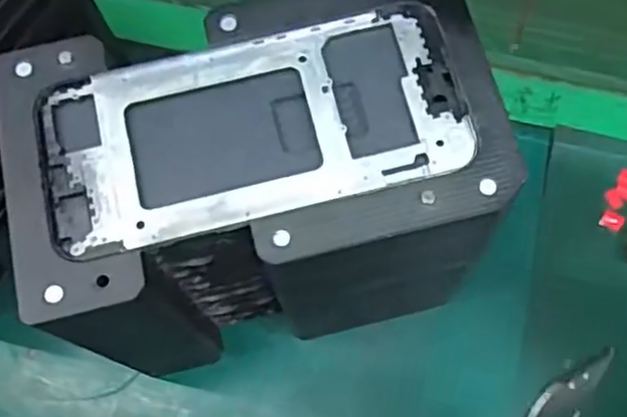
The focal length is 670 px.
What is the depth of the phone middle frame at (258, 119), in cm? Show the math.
Edges: (46, 179), (456, 83)
True span ~ 16.2 cm
Apparent span = sqrt((456 - 46)**2 + (179 - 83)**2) = 421 px
Distance from the camera = focal length * true span / apparent span = 670 * 16.2 / 421 = 25.8 cm
